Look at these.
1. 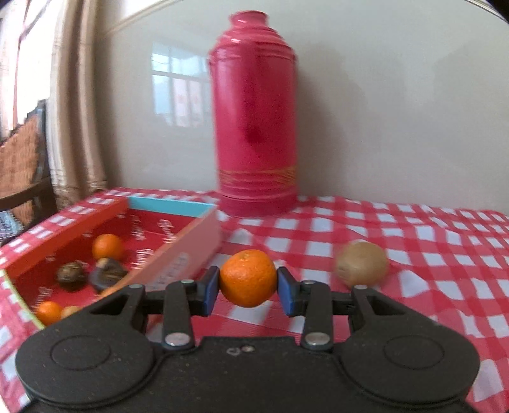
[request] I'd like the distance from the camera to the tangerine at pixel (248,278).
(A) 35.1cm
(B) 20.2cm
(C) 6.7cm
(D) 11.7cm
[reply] (D)
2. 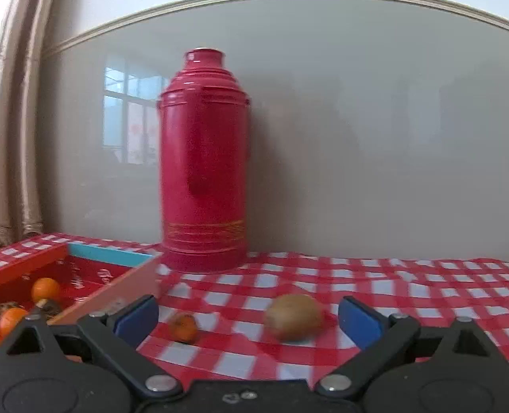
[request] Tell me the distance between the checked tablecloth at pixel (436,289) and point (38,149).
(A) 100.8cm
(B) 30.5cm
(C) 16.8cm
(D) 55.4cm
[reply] (A)
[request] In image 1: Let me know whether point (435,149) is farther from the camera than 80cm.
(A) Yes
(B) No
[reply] (B)
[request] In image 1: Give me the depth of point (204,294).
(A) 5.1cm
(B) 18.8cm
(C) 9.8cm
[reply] (C)
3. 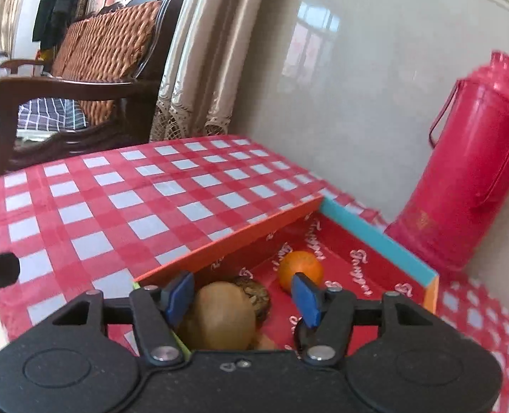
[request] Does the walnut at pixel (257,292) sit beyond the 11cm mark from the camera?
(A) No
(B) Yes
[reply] (B)
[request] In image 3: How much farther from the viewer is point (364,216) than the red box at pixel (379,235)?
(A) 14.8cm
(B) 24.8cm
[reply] (A)
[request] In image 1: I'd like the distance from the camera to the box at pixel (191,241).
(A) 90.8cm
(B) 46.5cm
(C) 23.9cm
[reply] (C)
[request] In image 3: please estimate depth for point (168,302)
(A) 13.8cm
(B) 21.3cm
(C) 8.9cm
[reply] (C)
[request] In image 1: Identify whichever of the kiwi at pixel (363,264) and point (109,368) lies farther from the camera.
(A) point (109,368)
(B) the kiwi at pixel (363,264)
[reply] (B)
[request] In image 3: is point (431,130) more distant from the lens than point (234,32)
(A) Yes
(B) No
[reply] (B)
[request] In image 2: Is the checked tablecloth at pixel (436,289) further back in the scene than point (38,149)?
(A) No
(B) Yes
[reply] (A)
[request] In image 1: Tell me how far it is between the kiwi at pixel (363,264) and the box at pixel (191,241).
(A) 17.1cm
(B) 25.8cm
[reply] (A)
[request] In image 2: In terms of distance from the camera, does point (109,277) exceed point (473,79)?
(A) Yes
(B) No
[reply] (B)
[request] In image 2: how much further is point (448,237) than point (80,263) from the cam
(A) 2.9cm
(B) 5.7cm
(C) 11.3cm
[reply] (C)
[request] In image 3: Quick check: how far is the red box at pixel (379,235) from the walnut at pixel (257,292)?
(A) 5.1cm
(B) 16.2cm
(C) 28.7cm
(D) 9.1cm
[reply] (B)
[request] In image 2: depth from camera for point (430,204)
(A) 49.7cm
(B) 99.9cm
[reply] (A)
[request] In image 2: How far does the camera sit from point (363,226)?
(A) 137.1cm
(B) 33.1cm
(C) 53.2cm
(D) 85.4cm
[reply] (C)
